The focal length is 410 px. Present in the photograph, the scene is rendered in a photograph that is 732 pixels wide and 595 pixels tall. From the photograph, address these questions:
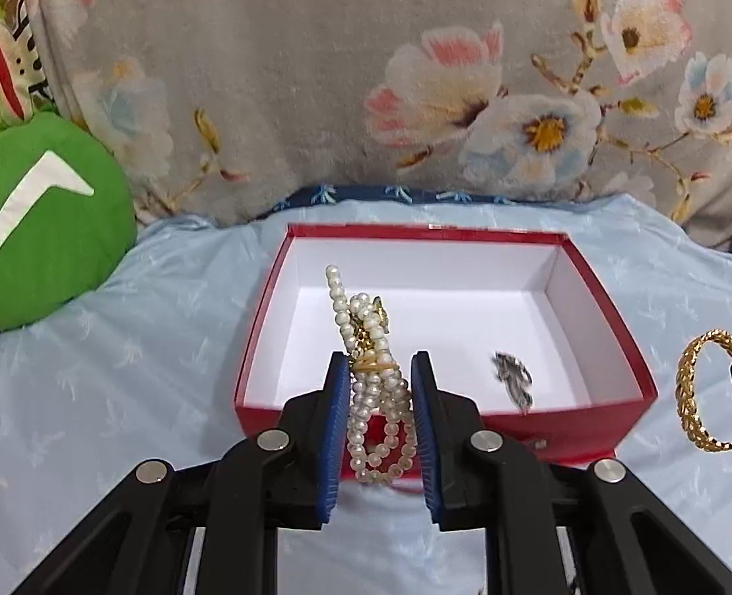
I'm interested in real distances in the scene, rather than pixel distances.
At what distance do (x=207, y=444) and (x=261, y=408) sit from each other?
11.5cm

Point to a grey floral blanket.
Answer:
(379, 26)

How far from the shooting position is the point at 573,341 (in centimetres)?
41.5

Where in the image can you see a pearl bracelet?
[379,422]

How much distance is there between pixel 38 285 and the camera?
1.382 feet

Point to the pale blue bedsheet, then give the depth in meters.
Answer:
(114, 389), 0.362 meters

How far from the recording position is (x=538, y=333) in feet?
1.45

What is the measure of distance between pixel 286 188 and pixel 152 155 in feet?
0.70

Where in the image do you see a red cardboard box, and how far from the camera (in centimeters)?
(577,424), 26.8 centimeters

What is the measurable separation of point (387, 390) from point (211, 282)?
16.26 inches

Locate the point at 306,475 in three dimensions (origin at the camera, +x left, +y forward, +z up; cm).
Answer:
(1.2, 7.4, -3.5)

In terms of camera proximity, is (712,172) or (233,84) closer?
(233,84)

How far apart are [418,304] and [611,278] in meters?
0.29

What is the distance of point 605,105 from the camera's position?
1.523 ft

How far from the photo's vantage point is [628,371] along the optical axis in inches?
11.97

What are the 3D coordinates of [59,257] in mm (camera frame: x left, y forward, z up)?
(426, 446, 43)

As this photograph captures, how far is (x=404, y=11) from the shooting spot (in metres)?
0.38

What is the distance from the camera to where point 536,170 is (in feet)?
1.83

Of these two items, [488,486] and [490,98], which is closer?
[488,486]

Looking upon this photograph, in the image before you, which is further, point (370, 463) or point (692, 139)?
point (692, 139)

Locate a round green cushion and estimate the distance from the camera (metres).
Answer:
[29, 224], 0.401 metres

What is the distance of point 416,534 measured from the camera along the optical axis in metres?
0.27
